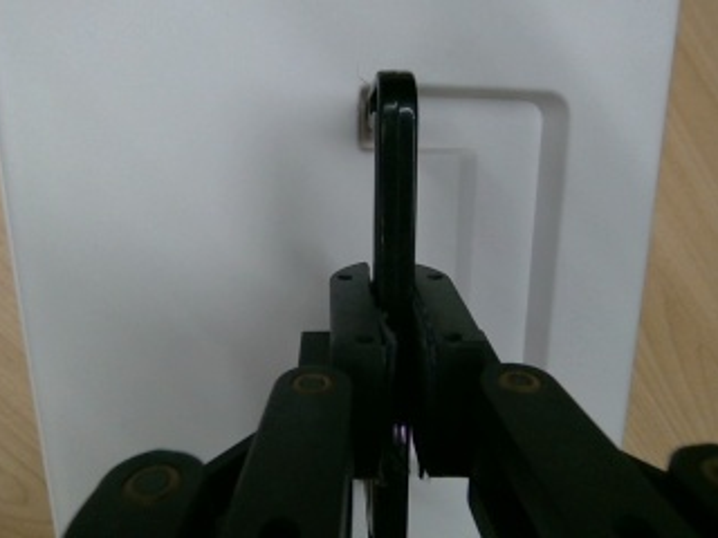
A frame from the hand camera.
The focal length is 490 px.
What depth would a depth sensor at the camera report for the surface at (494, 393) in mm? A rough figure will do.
70 millimeters
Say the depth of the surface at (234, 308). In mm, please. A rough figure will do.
177 millimeters
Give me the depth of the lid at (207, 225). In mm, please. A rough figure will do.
170 millimeters
